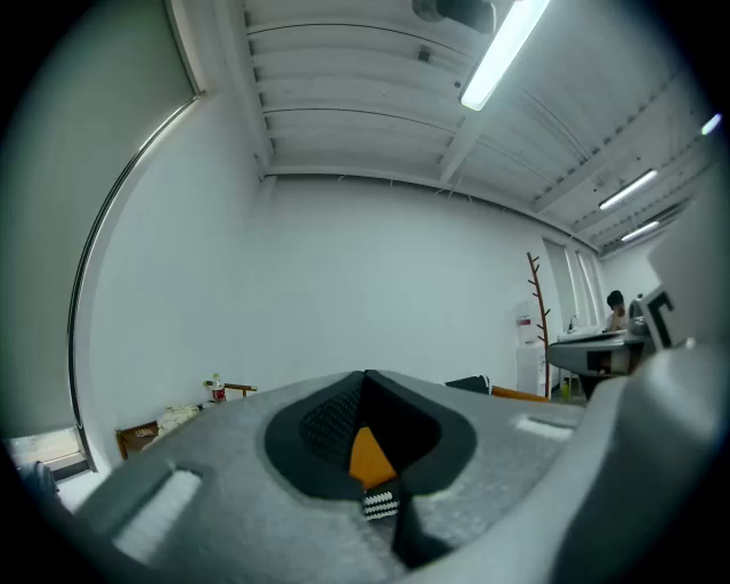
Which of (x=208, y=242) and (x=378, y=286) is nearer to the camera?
(x=208, y=242)

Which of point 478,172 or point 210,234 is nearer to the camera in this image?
point 210,234

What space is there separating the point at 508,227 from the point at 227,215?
10.266 ft

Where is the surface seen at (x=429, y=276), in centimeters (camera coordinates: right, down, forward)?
(60.4, -12.1, 152.3)

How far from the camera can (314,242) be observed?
1.460 metres

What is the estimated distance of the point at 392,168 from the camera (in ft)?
5.133

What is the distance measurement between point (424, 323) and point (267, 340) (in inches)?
50.80

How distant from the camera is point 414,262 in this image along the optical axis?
1537mm

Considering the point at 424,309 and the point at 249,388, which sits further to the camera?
the point at 424,309

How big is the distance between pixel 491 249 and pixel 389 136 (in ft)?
5.386

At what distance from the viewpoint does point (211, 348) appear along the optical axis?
864 millimetres

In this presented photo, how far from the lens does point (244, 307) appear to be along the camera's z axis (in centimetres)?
124.0

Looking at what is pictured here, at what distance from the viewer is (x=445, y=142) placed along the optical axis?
51.28 inches

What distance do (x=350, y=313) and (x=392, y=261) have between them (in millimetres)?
589

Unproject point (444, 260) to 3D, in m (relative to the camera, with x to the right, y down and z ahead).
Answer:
(0.790, -0.287, 1.588)

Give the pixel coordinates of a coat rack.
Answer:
(543, 311)

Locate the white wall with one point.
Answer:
(342, 275)

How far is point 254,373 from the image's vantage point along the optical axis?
3.721 ft

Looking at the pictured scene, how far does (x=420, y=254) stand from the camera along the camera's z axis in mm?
1567
